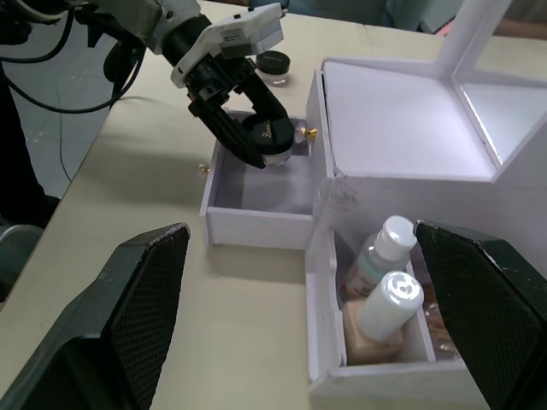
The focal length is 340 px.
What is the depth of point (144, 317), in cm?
6.7
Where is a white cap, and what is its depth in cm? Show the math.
Location: (396, 239)
Endpoints: (384, 259), (407, 220)
Apparent span = √((407 − 384)² + (259 − 220)²) = 45 px
Physical span ≈ 2.9 cm
Depth = focal length × physical span / apparent span = 340 × 2.9 / 45 = 21.9 cm
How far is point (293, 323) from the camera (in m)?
0.268
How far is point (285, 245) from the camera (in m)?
0.309
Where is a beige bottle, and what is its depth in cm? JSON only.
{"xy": [374, 319], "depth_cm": 19.5}
